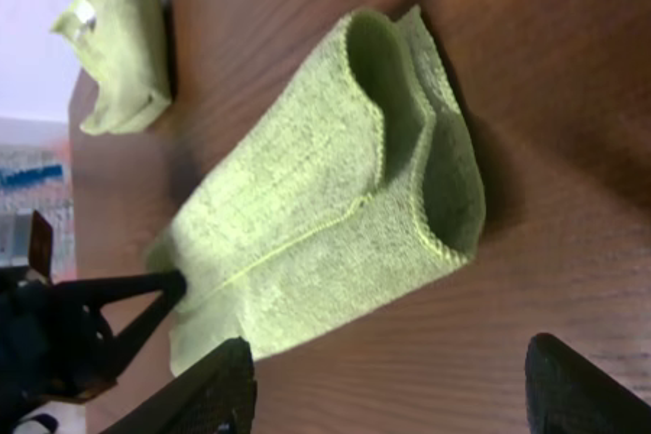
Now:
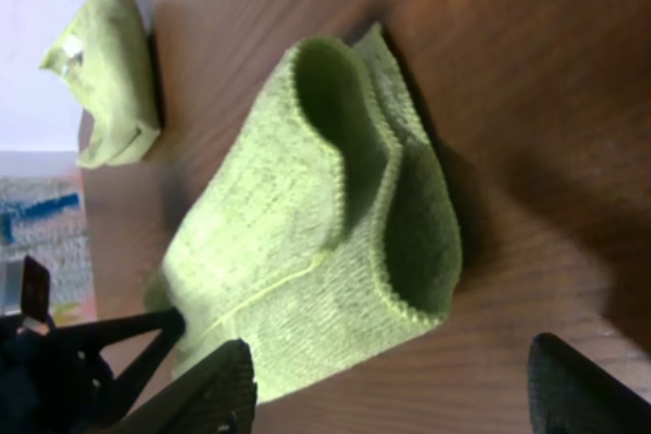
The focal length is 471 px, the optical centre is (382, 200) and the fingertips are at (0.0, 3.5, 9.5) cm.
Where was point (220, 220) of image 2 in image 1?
[247, 178]
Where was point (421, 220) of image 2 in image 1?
[448, 180]
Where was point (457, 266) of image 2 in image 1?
[482, 218]
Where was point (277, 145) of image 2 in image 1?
[321, 104]
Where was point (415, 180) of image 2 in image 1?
[446, 144]
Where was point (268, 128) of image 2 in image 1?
[315, 87]
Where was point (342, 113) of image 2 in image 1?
[380, 82]
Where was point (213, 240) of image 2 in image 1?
[234, 199]
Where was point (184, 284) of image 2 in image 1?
[194, 244]
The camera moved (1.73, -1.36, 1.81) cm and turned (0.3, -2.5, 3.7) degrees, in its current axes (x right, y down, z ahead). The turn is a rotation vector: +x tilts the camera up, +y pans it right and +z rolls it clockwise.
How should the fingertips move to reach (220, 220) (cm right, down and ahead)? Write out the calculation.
In image 1: (247, 178)
Lens distortion: small
Without the rotation = (247, 178) rotated by (-0.3, 2.5, -3.7) degrees = (268, 189)
Parallax in x = 268 - 220 = 48 px
Pixels from centre = 268 - 382 = -114 px
Depth = (focal length · move right - pixels from centre · move ahead) / parallax = (471 · 1.73 - (-114) · 1.81) / 48 = (814.83 - (-206.34)) / 48 = 1021.17 / 48 = 21.3 cm
Right of the camera = (x - centre x) · depth / focal length = (220 - 382) · 21.3 / 471 = -7.3 cm
Down from the camera = (y - centre y) · depth / focal length = (220 - 200) · 21.3 / 471 = 0.9 cm
Offset = (right, down, depth) - fingertips = (-7.3, 0.9, 21.3) - (0.0, 3.5, 9.5) = (-7.3, -2.6, 11.8) cm
Between the fingers? no
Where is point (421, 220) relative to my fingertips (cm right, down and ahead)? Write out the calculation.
In image 1: (448, 180)
Lens distortion: small
Without the rotation = (448, 180) rotated by (-0.3, 2.5, -3.7) degrees = (468, 177)
Parallax in x = 468 - 421 = 47 px
Pixels from centre = 468 - 382 = 86 px
Depth = (focal length · move right - pixels from centre · move ahead) / parallax = (471 · 1.73 - 86 · 1.81) / 47 = (814.83 - 155.66) / 47 = 659.17 / 47 = 14.0 cm
Right of the camera = (x - centre x) · depth / focal length = (421 - 382) · 14.0 / 471 = 1.2 cm
Down from the camera = (y - centre y) · depth / focal length = (220 - 200) · 14.0 / 471 = 0.6 cm
Offset = (right, down, depth) - fingertips = (1.2, 0.6, 14.0) - (0.0, 3.5, 9.5) = (1.2, -2.9, 4.5) cm
Between the fingers? no
